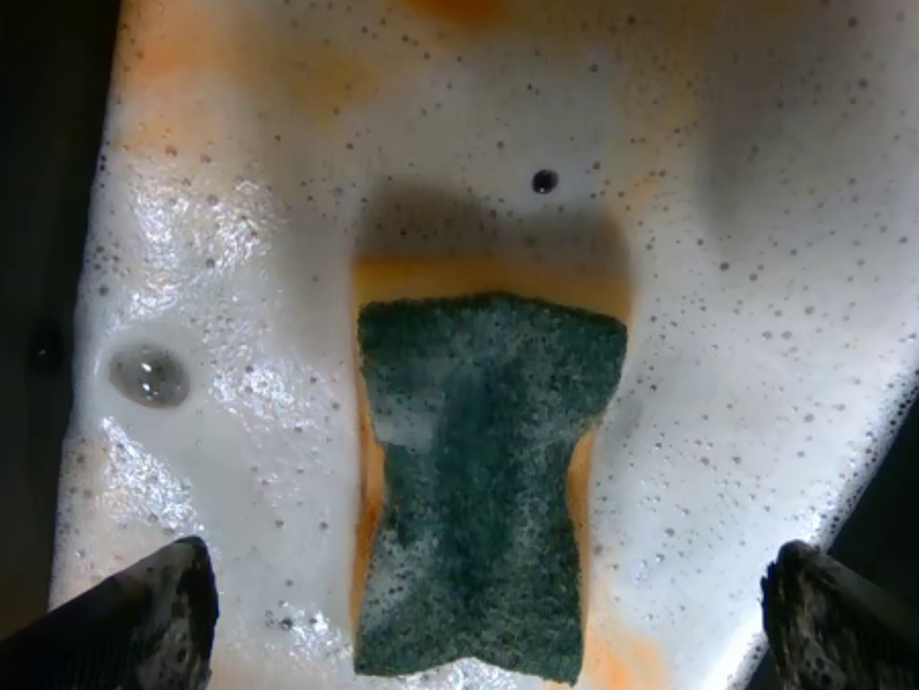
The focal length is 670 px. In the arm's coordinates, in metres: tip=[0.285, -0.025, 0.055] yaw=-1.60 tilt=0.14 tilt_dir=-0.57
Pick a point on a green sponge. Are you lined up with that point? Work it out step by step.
Green sponge: pixel (487, 482)
Going straight down, the gripper lands at: (472, 451)
Error right in the picture ≈ 0.003 m
Error up in the picture ≈ -0.007 m
Picture right, in the arm's axes = (cos(yaw), sin(yaw)) = (cos(-1.60), sin(-1.60)) = (-0.029, -1.000)
Picture up, in the arm's axes = (-sin(yaw), cos(yaw)) = (1.000, -0.029)
Move = error right * picture right + error up * picture up = 0.003 * (-0.029, -1.000) + (-0.007) * (1.000, -0.029) = (-0.007, -0.003) m
Target = tip + move = (0.285, -0.025) + (-0.007, -0.003) = (0.278, -0.028) m
Length of the move = sqrt((-0.007)^2 + (-0.003)^2) = 0.008 m
Lined up (within 0.02 m)? 0.008 < 0.02, so yes
